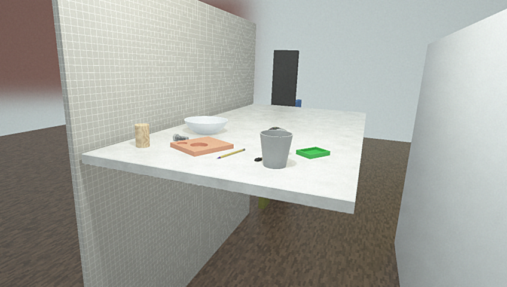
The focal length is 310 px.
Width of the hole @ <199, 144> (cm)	5.5
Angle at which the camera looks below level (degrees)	14
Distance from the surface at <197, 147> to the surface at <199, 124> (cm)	20.4
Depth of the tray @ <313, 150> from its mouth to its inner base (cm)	0.8
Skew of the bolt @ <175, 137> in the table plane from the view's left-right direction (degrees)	24
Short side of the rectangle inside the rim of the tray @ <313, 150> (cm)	4.9
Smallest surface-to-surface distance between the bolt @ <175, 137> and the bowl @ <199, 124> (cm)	8.1
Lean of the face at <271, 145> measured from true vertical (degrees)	9
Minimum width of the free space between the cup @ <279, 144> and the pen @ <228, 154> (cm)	11.2
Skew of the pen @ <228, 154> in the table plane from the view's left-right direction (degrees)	55
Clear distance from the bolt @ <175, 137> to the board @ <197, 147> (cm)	1.0
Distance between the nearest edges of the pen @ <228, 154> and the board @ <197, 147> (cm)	3.5
